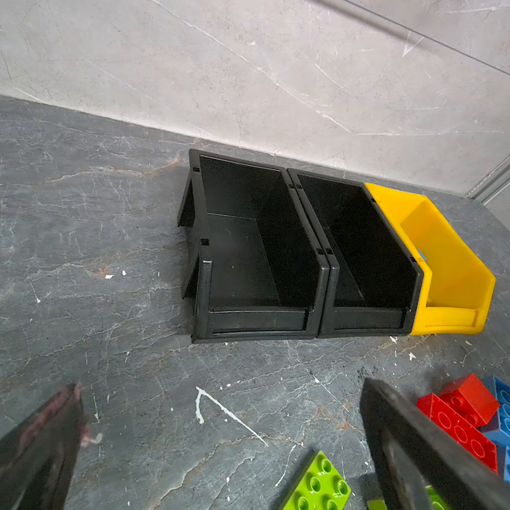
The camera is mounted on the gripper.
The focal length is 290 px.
[request] To bring the blue lego seen at column 505, row 431 to the middle of the view, should the image content be dragged right or left?
[reply] left
[request] A tool is carried from the blue lego seen at column 505, row 431 straight over to the green brick seen at column 321, row 491. Does it head right or left in the picture?
[reply] left
